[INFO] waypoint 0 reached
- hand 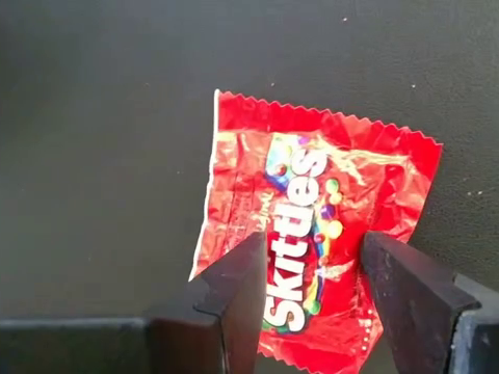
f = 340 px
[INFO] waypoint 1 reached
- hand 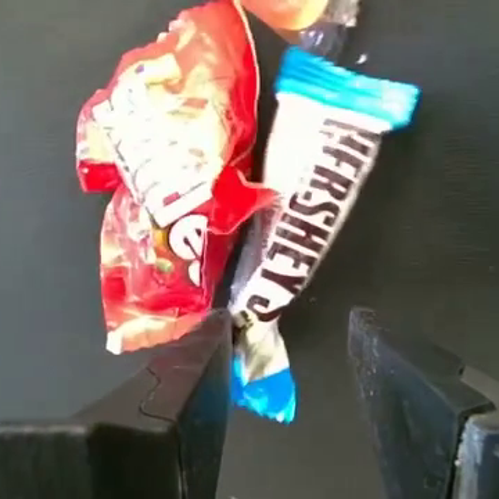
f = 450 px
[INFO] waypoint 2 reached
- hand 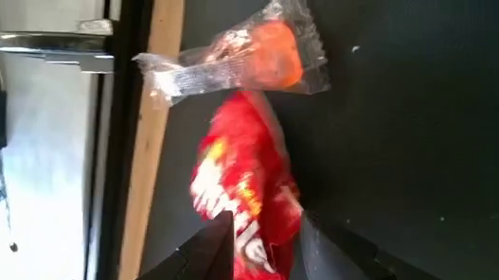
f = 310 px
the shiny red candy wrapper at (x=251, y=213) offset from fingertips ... 0.7 centimeters left, 0.3 centimeters up, 0.2 centimeters forward
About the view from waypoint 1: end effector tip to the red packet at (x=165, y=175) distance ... 4.8 centimeters
